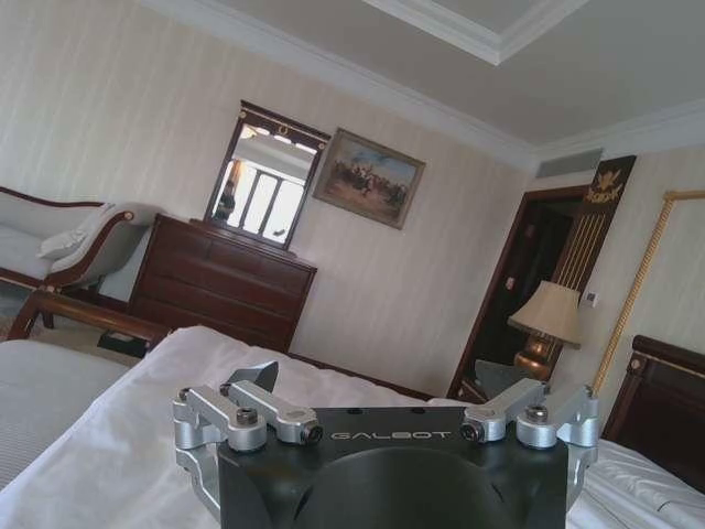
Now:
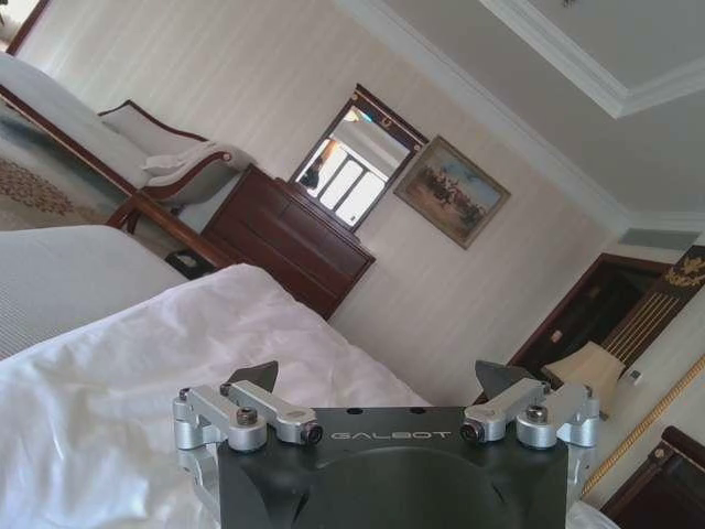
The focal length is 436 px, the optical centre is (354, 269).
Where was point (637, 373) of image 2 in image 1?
[592, 294]
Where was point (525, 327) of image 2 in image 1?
[479, 284]
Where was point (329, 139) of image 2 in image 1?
[233, 160]
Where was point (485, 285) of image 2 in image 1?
[429, 258]
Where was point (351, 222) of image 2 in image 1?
[281, 238]
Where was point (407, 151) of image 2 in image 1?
[313, 151]
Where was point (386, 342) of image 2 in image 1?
[354, 344]
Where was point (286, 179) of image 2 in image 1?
[201, 217]
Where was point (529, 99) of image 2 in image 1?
[412, 69]
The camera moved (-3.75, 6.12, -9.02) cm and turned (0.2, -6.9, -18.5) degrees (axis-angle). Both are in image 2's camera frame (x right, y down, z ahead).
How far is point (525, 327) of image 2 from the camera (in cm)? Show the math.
Match in image 1: (479, 284)
Lens distortion: small
Corrected for the turn = (479, 284) rotated by (-0.2, 6.9, 18.5) degrees = (525, 335)
Shift in y = 335 - 327 = 8 px, too small to triangulate
Estimated depth ≈ 387.6 cm
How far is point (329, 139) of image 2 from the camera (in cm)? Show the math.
Match in image 1: (233, 160)
Lens distortion: small
Corrected for the turn = (233, 160) rotated by (-0.2, 6.9, 18.5) degrees = (326, 140)
Shift in x = 326 - 329 = -3 px, too small to triangulate
Estimated depth ≈ 359.1 cm
